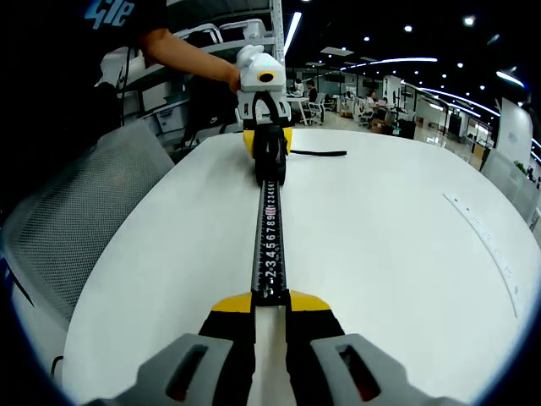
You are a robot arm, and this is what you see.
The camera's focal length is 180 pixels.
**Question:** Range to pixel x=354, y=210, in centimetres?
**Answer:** Approx. 22 centimetres.

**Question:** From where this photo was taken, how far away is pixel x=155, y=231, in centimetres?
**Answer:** Approx. 20 centimetres.

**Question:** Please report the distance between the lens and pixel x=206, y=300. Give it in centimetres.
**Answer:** Approx. 13 centimetres.

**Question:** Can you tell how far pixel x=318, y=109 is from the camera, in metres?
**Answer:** Approx. 3.95 metres.

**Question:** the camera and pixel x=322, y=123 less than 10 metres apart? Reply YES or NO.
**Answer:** YES.

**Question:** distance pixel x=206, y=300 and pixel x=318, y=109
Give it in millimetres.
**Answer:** Approx. 4778 millimetres.

